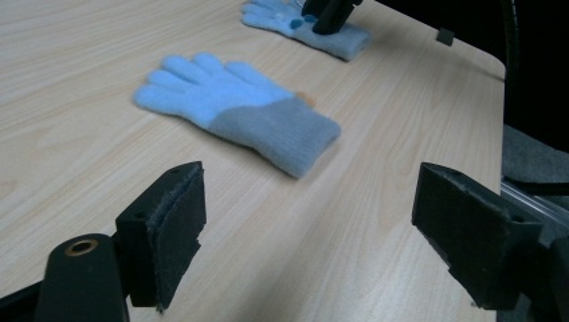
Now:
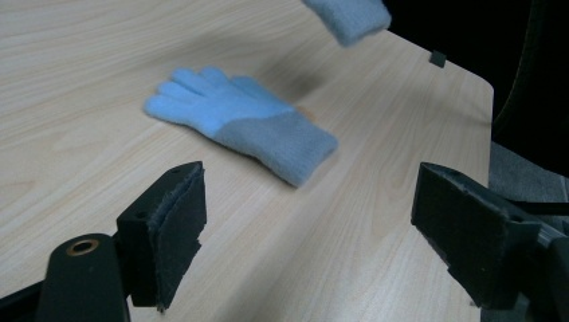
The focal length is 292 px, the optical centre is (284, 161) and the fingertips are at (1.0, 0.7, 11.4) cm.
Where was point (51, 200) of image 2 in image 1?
[36, 201]
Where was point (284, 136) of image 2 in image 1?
[283, 124]
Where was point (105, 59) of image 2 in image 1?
[92, 48]
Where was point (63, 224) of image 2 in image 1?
[49, 226]
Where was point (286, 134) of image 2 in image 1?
[285, 122]
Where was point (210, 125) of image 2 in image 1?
[203, 115]
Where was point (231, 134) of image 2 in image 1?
[226, 124]
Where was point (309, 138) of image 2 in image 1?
[309, 126]
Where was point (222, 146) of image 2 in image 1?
[217, 137]
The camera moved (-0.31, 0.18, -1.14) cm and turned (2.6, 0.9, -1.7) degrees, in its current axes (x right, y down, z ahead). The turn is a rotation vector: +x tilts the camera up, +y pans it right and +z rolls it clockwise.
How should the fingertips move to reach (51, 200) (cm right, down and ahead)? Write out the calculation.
Same point in image 1: (36, 201)
Lens distortion: small
With the camera's turn undone = (36, 201) rotated by (-2.6, -0.9, 1.7) degrees = (25, 208)
Disparity in x = 25 − 51 = -26 px
Pixels from centre = 25 − 284 = -259 px
Depth = (focal length × move right − pixels from centre × move ahead) ÷ disparity = (292 × (-0.31) − (-259) × (-1.14)) ÷ (-26) = (-90.52 − 295.26) ÷ (-26) = -385.78 ÷ (-26) = 14.8 cm
Right of the camera = (x − centre x) × depth ÷ focal length = (51 − 284) × 14.8 ÷ 292 = -11.8 cm
Down from the camera = (y − centre y) × depth ÷ focal length = (200 − 161) × 14.8 ÷ 292 = 2.0 cm
From the fingertips = (right, down, depth) − fingertips = (-11.8, 2.0, 14.8) − (1.0, 0.7, 11.4) = (-12.8, 1.3, 3.4) cm
Between the fingers? no
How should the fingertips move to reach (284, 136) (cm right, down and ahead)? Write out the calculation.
Same point in image 1: (283, 124)
Lens distortion: small
With the camera's turn undone = (283, 124) rotated by (-2.6, -0.9, 1.7) degrees = (279, 137)
Disparity in x = 279 − 284 = -5 px, too small to triangulate
Estimated depth ≈ 19.5 cm
Right of the camera = (x − centre x) × depth ÷ focal length = (284 − 284) × 19.5 ÷ 292 = 0.0 cm
Down from the camera = (y − centre y) × depth ÷ focal length = (136 − 161) × 19.5 ÷ 292 = -1.7 cm
From the fingertips = (right, down, depth) − fingertips = (0.0, -1.7, 19.5) − (1.0, 0.7, 11.4) = (-1.0, -2.4, 8.1) cm
Between the fingers? no
